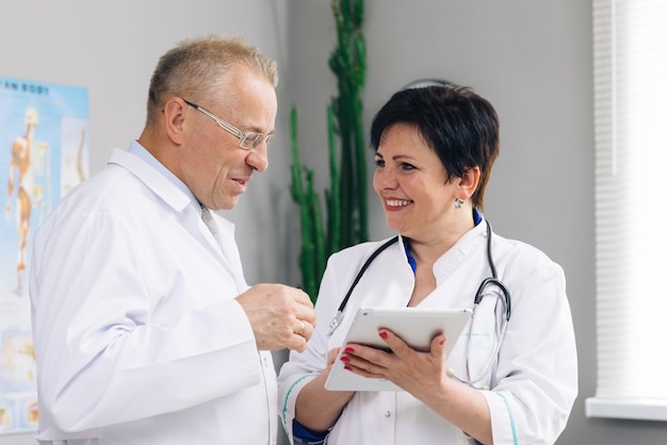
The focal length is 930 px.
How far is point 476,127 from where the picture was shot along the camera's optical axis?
2.04 metres

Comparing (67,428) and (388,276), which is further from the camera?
(388,276)

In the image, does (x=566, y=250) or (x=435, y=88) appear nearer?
(x=435, y=88)

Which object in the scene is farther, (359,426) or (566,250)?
(566,250)

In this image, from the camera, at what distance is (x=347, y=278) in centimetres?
209

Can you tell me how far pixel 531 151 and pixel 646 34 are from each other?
0.55 metres

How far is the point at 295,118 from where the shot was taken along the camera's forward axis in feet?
12.0

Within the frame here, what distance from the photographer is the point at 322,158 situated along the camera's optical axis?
12.7ft

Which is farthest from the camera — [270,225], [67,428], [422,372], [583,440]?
[270,225]

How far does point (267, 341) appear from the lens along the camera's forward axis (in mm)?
1511

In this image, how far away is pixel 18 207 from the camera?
2.67 meters

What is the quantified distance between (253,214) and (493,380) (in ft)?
6.24

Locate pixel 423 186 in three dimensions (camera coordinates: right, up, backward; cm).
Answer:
(20, 8, -204)

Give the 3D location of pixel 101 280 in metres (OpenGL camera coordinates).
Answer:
(-0.36, -0.09, -1.43)

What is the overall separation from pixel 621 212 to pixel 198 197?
182cm

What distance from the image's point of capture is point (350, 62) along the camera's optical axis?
3.72 m

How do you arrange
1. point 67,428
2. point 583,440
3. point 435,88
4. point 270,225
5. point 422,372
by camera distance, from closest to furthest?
point 67,428 < point 422,372 < point 435,88 < point 583,440 < point 270,225

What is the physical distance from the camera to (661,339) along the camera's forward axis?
3.04m

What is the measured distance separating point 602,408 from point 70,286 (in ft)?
7.03

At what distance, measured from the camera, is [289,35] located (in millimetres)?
3965

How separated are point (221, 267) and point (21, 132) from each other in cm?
123

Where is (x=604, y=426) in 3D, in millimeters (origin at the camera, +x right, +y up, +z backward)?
(908, -684, -3121)

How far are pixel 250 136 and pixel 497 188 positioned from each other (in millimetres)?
1854
